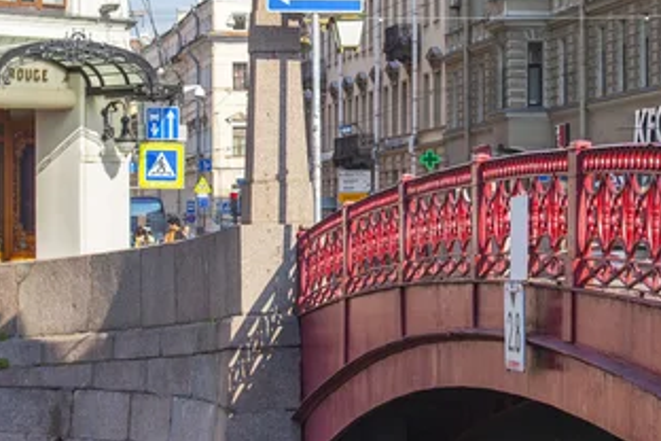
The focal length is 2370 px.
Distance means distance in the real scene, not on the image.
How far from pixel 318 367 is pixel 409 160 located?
2026 inches

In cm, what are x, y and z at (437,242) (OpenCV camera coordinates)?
(68, 14, 1513)

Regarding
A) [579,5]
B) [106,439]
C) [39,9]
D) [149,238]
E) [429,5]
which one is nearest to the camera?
[106,439]

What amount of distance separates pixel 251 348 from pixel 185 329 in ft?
6.06

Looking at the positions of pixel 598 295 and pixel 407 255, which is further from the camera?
pixel 407 255

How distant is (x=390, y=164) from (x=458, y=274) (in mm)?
58580

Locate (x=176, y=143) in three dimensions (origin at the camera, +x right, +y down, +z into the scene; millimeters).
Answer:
(-1918, -966, 29657)

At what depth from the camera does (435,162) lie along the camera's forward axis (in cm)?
5436

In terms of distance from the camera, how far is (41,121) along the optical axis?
32.2 metres

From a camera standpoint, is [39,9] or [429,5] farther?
[429,5]

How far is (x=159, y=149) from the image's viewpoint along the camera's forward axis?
2830 cm

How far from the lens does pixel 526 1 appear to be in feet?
181

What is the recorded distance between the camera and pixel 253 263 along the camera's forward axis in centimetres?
1890

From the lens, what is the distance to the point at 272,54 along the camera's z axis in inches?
763

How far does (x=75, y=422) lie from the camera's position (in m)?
22.9

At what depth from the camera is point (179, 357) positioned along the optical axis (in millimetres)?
20745

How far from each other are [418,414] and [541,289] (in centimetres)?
515

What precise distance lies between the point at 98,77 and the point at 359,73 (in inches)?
1830

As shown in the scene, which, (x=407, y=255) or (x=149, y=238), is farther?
(x=149, y=238)

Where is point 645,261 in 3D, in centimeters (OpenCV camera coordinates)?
(150, 20, 1128)

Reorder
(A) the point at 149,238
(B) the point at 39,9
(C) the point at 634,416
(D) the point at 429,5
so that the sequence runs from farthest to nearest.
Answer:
(D) the point at 429,5 > (A) the point at 149,238 > (B) the point at 39,9 > (C) the point at 634,416

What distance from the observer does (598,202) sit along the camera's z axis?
39.6 feet

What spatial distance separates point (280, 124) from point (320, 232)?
64.3 inches
